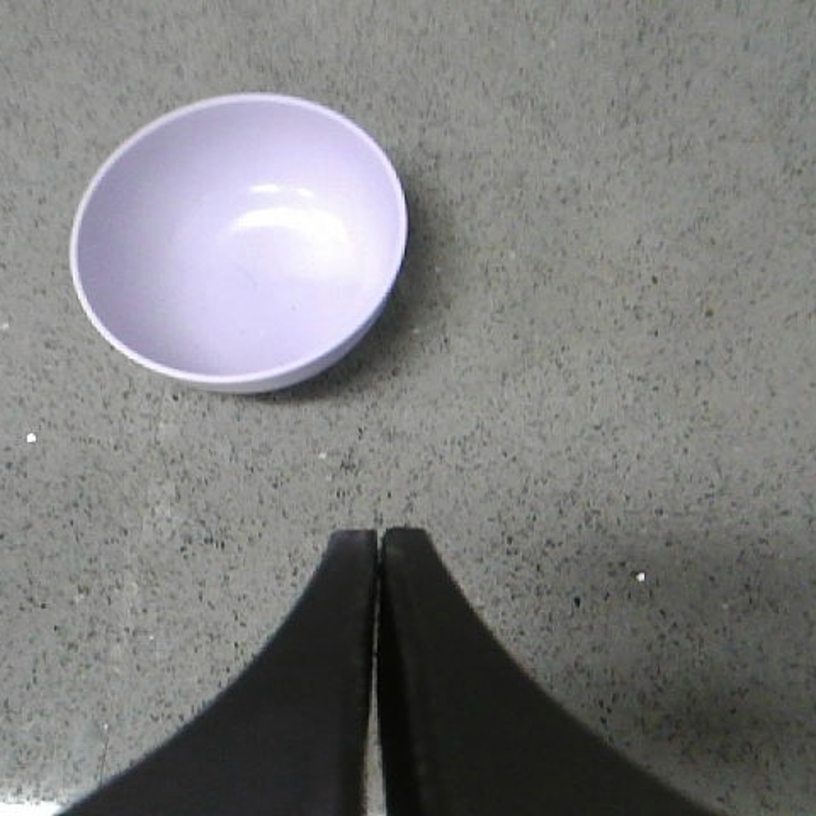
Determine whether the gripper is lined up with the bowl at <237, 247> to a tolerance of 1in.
No
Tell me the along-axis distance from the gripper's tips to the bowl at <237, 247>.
27.5cm forward.
